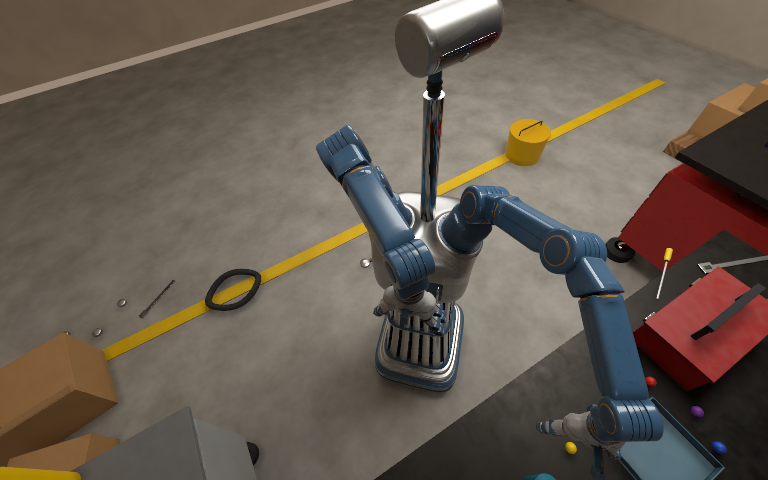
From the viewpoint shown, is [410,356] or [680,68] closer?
[410,356]

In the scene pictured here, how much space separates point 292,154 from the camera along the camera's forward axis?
332.3 centimetres

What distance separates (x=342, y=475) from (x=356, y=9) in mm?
6008

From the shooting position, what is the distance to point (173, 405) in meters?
2.008

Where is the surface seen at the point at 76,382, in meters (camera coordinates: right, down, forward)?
(-1.623, 0.752, 1.811)

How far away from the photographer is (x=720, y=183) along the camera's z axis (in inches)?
64.28

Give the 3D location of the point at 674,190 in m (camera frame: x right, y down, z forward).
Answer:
(1.562, -0.266, 1.845)

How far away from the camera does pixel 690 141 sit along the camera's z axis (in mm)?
2886

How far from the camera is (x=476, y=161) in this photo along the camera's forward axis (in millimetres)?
3090

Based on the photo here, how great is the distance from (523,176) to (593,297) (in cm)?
253.2

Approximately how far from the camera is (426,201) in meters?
1.101

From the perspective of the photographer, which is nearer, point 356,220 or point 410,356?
point 410,356

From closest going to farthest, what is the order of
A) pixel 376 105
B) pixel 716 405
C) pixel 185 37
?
pixel 716 405 < pixel 376 105 < pixel 185 37

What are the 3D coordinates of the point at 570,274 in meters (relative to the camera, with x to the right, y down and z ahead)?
(0.370, 0.068, 0.680)

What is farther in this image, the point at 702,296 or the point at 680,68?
the point at 680,68

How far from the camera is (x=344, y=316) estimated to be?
89.48 inches

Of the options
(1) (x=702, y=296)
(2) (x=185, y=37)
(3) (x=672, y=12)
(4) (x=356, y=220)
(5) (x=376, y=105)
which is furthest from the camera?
(2) (x=185, y=37)

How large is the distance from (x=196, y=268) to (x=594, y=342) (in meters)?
2.661

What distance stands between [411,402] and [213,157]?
2.903 metres

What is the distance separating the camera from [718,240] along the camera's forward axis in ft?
4.826

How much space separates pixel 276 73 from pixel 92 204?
98.30 inches

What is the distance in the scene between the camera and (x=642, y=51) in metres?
4.036

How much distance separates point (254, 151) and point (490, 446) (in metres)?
3.205
